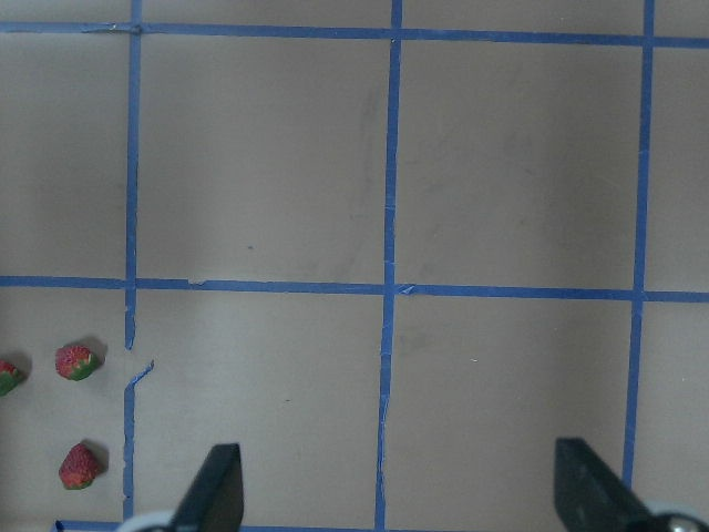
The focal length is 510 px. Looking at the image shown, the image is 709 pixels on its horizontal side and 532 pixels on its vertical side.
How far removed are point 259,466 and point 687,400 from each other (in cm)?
41.5

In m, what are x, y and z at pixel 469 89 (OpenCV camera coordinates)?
(0.106, -0.167, 0.480)

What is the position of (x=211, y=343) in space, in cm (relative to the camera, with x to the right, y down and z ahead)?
(-13.8, 7.1, 48.8)

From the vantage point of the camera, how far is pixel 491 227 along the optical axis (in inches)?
19.11

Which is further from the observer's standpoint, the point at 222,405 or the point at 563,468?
the point at 222,405

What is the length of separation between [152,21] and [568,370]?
512mm

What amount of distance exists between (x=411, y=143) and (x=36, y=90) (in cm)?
35.6

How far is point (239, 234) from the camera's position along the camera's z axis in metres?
0.485

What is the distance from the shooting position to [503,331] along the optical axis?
0.489m

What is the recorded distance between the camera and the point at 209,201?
19.04 inches

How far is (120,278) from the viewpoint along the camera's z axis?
0.486 metres

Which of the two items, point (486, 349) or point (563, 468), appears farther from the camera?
point (486, 349)

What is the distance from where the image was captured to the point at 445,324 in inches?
19.24

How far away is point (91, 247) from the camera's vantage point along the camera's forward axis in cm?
48.4

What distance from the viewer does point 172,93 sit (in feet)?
1.577

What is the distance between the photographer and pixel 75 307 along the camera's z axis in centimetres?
48.6

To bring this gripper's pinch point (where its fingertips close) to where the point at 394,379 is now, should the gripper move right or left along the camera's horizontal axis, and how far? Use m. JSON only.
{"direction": "right", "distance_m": 0.025}

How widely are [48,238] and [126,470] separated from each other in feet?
0.764

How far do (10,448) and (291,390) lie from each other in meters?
0.276

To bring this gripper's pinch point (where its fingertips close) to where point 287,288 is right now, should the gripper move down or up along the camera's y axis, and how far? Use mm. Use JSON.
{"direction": "up", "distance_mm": 38}

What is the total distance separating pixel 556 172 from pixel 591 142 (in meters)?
0.042

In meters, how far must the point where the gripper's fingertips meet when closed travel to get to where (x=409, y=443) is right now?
0.353

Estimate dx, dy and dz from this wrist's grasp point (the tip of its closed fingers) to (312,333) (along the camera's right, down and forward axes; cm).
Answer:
(-5.3, 0.4, 32.8)

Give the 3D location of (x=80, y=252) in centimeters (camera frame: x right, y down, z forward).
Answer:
(-26.0, -1.5, 48.5)
